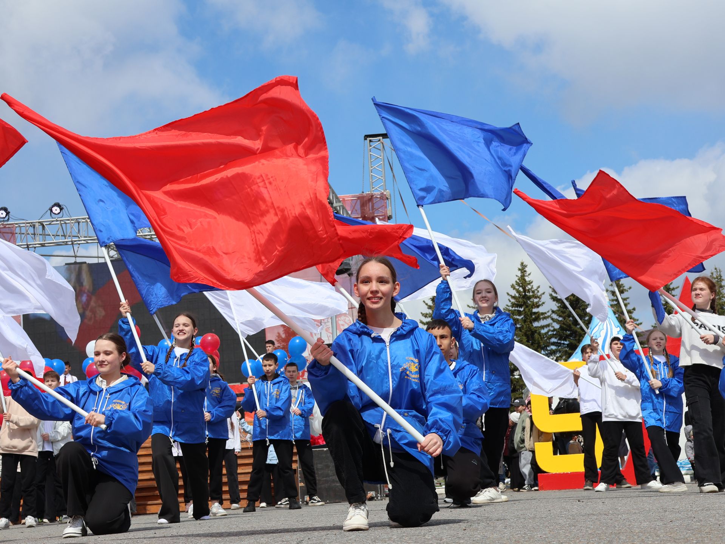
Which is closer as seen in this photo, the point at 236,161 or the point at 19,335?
the point at 236,161

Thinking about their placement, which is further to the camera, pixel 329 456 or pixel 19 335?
pixel 329 456

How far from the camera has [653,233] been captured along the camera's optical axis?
8891 millimetres

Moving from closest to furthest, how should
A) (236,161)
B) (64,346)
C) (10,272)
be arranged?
1. (236,161)
2. (10,272)
3. (64,346)

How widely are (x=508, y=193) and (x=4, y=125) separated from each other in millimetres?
5319

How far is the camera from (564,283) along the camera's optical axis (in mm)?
10969

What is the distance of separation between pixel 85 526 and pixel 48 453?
6.73m

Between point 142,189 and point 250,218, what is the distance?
81cm

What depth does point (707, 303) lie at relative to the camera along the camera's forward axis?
861 centimetres

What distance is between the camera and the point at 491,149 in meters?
9.99

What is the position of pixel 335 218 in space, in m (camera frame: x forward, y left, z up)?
(11.03, 0.32, 0.65)

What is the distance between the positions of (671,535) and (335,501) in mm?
10813

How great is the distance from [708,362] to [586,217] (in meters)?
1.82

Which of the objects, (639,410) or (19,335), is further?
(639,410)

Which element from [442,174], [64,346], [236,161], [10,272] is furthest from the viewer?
[64,346]

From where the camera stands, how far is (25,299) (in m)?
8.27

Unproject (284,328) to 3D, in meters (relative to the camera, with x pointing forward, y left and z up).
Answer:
(36.56, 3.16, -2.26)

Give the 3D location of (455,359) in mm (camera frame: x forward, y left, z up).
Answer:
(8883, -912, -856)

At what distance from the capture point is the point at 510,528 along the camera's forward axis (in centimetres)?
496

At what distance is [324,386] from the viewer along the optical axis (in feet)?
17.9

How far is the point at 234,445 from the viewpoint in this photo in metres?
14.9

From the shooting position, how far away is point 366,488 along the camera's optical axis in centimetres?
1568

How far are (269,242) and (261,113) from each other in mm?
1183
